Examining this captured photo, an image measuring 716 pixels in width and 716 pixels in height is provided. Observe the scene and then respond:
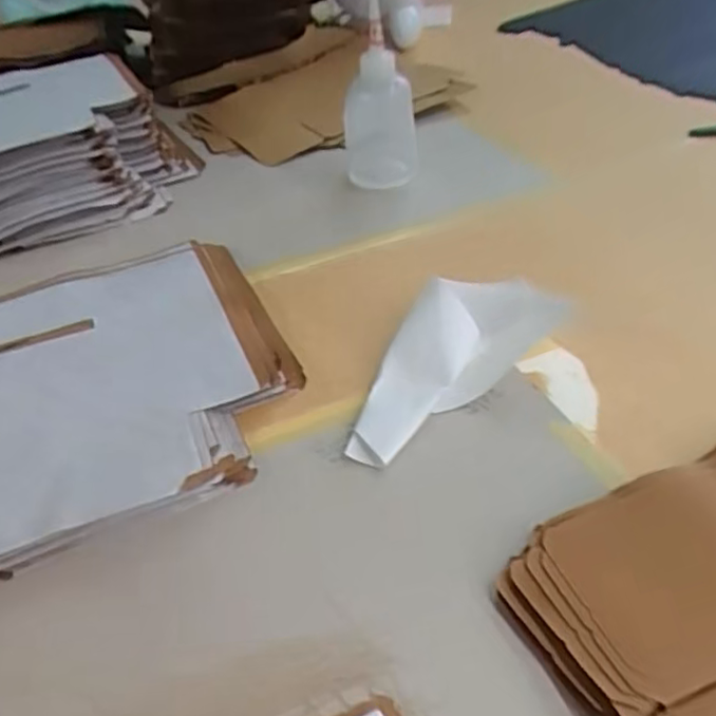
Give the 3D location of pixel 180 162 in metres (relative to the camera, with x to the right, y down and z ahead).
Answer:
(-0.179, -0.197, 0.658)

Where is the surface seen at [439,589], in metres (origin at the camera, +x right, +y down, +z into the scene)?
(0.039, 0.110, 0.321)

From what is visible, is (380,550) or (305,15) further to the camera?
(305,15)

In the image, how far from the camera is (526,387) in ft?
1.351

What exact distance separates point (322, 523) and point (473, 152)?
423mm

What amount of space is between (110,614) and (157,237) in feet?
1.244

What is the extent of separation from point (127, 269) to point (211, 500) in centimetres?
23.4

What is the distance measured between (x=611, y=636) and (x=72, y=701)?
0.763 ft

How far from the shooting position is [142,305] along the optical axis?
0.473 meters

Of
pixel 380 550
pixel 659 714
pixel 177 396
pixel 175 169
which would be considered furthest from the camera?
pixel 175 169

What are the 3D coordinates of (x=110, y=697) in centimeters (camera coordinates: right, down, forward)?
(-10.8, 14.8, 29.2)

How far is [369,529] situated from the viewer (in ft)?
1.144

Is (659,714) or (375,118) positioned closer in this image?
(659,714)

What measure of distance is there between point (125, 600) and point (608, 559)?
228 mm

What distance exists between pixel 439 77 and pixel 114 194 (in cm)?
38.1

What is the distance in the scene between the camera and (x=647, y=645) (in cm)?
27.7

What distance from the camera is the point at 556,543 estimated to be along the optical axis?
31.3cm

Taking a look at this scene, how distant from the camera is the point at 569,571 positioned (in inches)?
11.95

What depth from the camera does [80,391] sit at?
0.414 m

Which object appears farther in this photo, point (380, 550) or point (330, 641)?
point (380, 550)

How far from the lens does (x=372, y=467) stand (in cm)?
37.5

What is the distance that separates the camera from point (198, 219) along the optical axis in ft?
2.110

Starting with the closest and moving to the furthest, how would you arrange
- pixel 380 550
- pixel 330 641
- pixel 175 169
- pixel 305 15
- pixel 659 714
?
1. pixel 659 714
2. pixel 330 641
3. pixel 380 550
4. pixel 175 169
5. pixel 305 15
